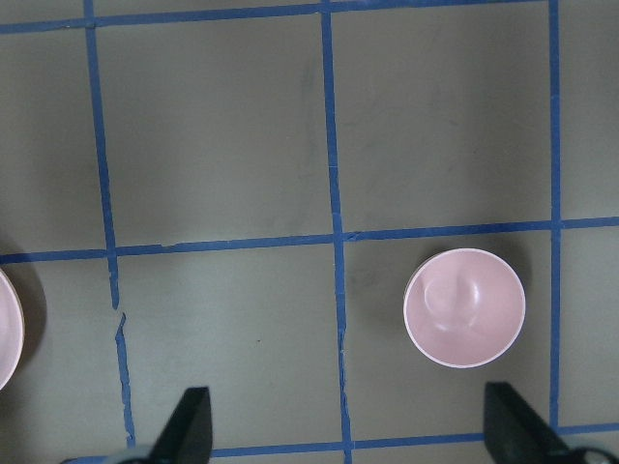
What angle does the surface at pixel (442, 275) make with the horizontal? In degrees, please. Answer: 6°.
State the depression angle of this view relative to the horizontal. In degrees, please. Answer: 84°.
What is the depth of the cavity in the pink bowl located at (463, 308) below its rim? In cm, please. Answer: 5cm.
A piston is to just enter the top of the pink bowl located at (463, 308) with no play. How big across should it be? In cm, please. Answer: 11cm.
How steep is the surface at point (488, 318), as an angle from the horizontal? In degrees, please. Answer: 56°.
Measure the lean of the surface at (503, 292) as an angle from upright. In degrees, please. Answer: 28°.
